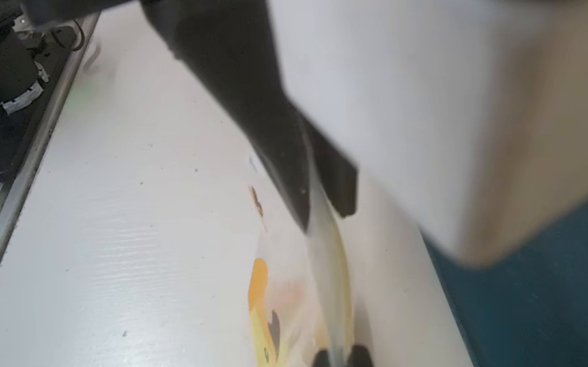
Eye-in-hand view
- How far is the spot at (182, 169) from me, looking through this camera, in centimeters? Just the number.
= 37.7
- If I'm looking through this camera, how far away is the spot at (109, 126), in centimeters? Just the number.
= 41.6
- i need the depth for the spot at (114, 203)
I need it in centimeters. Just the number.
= 36.6
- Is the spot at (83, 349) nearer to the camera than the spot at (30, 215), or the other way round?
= spot at (83, 349)
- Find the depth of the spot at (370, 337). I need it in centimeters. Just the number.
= 28.1
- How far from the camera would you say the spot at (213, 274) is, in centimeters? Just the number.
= 31.9
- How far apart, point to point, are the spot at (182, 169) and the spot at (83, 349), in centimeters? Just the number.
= 13.6
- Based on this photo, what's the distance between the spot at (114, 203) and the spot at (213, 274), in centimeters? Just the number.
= 10.8
